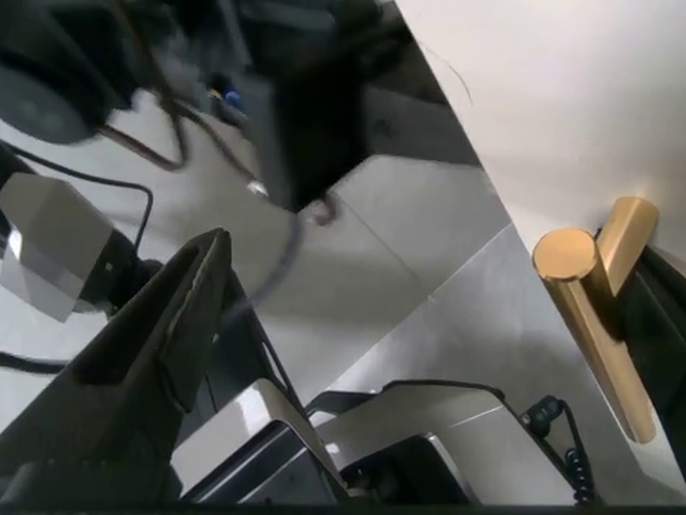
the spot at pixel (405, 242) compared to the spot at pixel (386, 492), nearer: spot at pixel (386, 492)
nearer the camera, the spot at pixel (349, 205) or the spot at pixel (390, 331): spot at pixel (349, 205)
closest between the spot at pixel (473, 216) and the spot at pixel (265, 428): spot at pixel (265, 428)
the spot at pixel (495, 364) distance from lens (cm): 80
